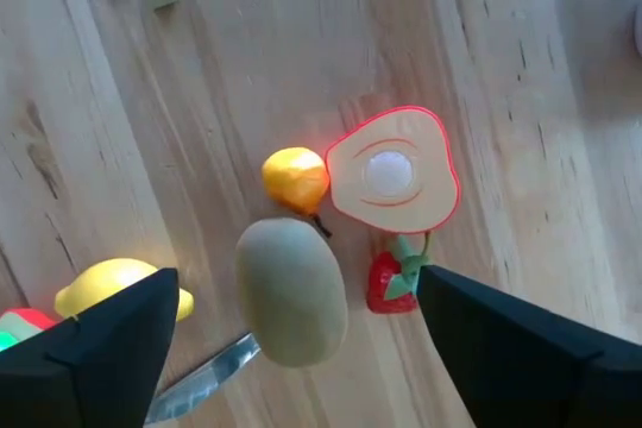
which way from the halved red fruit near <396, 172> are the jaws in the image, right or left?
Left
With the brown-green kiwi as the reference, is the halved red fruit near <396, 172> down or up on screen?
Up
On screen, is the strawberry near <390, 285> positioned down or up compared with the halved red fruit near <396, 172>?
Down
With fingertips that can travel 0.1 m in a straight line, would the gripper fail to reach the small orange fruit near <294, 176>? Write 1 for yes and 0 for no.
0
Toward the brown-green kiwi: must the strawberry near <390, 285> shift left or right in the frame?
Left
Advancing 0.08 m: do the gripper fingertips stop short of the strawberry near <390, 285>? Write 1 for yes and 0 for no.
0
